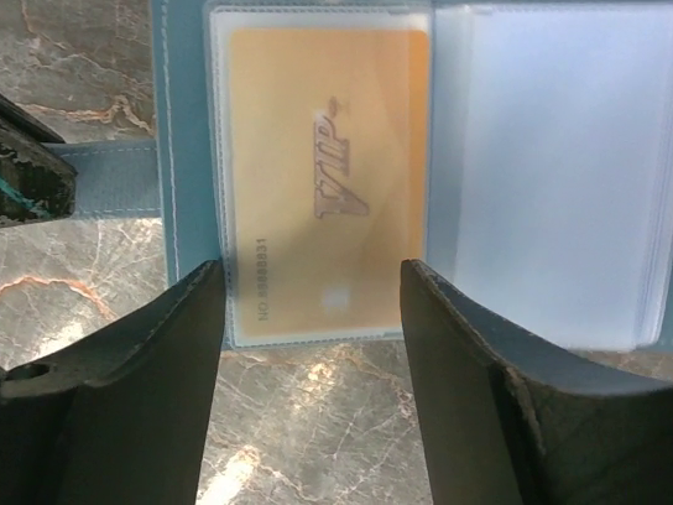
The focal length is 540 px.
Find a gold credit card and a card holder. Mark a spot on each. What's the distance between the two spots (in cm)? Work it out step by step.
Gold credit card: pixel (325, 105), depth ≈ 14.1 cm
Card holder: pixel (548, 167), depth ≈ 14.8 cm
Difference in the image plane ≈ 6.4 cm
Depth difference = 14.8 - 14.1 = 0.7 cm
Total distance = √(difference in the image plane² + depth difference²) = √(6.4² + 0.7²) = 6.4 cm
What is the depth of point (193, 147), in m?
0.139
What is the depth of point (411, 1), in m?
0.140
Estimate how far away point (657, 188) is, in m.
0.149
